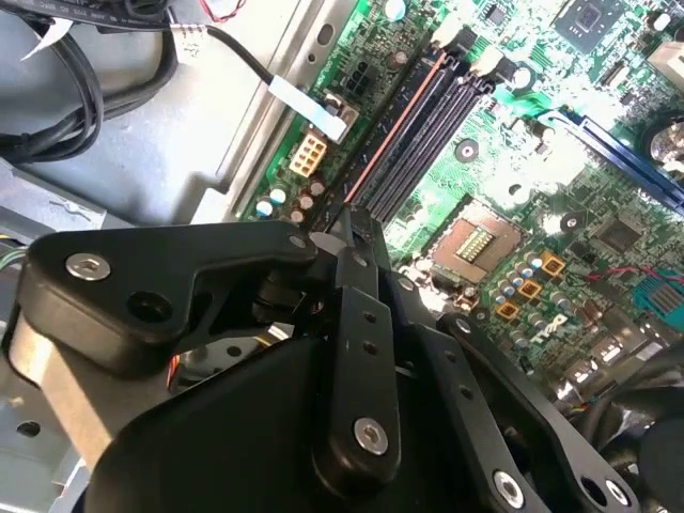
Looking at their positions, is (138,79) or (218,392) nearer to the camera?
(218,392)

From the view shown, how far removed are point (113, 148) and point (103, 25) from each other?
81mm

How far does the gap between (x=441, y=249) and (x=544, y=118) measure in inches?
3.25

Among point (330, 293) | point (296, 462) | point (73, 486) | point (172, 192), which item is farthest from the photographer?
point (172, 192)

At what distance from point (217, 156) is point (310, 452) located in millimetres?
189

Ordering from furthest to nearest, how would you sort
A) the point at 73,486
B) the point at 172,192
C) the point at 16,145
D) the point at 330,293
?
the point at 172,192
the point at 16,145
the point at 73,486
the point at 330,293

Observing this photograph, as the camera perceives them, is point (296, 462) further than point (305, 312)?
No

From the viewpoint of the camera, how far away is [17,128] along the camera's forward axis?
0.684 feet

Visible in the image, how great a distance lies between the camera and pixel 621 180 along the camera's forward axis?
0.22 meters

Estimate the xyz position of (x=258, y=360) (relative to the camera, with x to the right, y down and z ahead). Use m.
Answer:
(-0.015, 0.019, 0.078)

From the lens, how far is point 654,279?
0.25 m

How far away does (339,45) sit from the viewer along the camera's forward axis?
18.4 cm

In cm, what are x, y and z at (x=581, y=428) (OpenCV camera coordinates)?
(13.4, 9.6, 23.3)

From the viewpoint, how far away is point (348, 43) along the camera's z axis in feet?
0.60

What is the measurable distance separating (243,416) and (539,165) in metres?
0.20

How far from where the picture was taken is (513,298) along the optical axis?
253mm

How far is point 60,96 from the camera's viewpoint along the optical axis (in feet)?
0.66

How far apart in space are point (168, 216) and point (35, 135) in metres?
0.07

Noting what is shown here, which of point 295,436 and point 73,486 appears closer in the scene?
point 295,436

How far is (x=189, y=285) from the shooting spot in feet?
0.26

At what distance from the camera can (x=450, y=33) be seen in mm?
166

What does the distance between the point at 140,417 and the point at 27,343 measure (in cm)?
2.6

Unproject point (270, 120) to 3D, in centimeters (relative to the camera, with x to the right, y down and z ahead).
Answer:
(-3.5, -6.7, 20.9)
